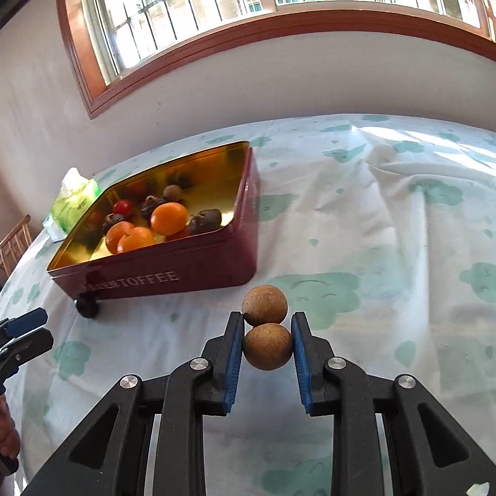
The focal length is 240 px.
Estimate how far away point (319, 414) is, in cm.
6.5
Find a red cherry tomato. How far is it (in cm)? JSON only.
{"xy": [123, 207], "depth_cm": 28.5}
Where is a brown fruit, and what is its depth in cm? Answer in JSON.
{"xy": [265, 305], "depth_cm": 11.4}
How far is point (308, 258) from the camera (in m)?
0.18
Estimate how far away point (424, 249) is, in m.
0.13
